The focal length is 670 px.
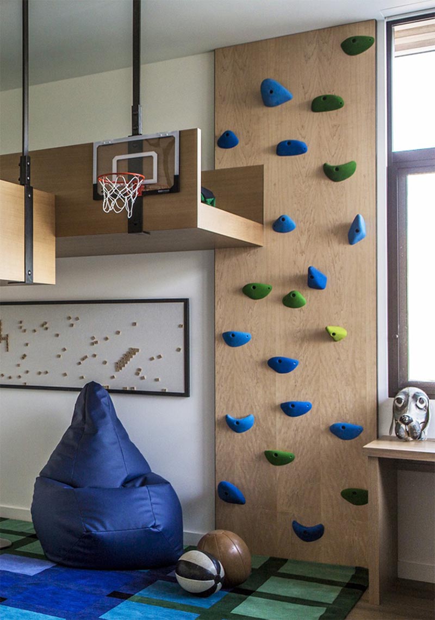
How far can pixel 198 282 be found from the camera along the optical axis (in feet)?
13.8

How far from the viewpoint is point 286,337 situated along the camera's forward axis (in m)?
3.92

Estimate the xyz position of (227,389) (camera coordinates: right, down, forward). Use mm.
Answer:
(57, 478, 4055)

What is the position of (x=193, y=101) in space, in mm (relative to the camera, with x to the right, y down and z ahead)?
(-152, -1312, 4246)

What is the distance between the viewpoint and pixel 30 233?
127 inches

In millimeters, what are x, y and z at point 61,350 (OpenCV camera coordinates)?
(-1068, 276, 4621)

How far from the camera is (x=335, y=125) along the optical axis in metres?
3.83

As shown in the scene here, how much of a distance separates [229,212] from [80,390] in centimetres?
168

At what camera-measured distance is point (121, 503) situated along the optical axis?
373cm

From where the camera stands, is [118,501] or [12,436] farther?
[12,436]

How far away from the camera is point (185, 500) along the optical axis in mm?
4195

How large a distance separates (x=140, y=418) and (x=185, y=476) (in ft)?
1.56

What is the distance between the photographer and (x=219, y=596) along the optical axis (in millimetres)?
3295

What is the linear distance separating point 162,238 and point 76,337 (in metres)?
1.35

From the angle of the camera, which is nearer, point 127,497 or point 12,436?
point 127,497

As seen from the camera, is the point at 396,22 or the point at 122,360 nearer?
the point at 396,22

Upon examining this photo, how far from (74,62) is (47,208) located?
1.52 m

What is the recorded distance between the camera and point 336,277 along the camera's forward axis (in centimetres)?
381

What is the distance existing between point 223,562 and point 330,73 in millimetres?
2724

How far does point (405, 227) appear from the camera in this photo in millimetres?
3729

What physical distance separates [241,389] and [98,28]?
228 centimetres
